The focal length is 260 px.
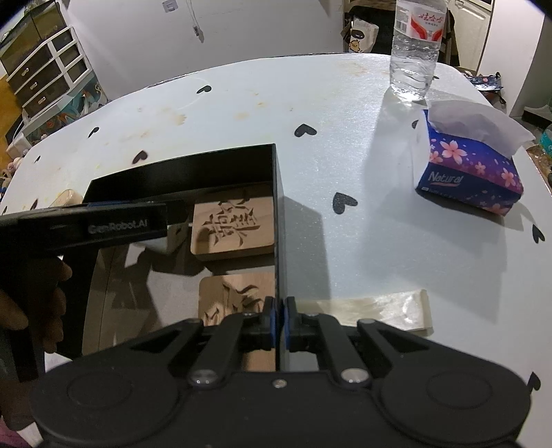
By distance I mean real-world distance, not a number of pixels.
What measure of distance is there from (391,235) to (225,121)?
0.26 m

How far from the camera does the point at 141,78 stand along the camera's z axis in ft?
2.88

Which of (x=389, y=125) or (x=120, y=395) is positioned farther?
(x=389, y=125)

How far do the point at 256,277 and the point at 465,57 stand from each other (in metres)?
1.50

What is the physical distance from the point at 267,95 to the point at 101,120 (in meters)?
0.38

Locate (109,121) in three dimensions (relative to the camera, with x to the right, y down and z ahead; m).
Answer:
(-0.353, -0.243, 0.397)

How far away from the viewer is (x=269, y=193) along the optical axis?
0.23 metres

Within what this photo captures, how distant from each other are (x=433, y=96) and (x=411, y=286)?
0.33m

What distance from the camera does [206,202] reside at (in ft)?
0.76

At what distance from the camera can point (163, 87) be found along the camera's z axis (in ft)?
1.37

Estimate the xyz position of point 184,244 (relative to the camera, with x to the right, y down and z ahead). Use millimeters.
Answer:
(-94, 5, 237)

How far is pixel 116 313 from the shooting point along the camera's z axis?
0.691 ft

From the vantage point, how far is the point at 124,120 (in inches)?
15.09

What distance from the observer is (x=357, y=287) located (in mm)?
202

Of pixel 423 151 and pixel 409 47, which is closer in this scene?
pixel 423 151

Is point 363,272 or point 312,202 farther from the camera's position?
point 312,202

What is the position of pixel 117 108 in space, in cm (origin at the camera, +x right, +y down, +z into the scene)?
(-35.4, -28.4, 41.7)

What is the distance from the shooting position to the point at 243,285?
19.0 cm

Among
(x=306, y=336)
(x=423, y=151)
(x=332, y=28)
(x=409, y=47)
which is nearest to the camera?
(x=306, y=336)

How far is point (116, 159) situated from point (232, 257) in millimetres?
279

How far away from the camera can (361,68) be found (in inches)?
14.43

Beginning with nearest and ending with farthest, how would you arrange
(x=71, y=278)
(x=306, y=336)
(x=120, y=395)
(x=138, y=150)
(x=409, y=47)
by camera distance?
(x=120, y=395) < (x=306, y=336) < (x=71, y=278) < (x=409, y=47) < (x=138, y=150)

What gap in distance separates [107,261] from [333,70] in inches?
17.33
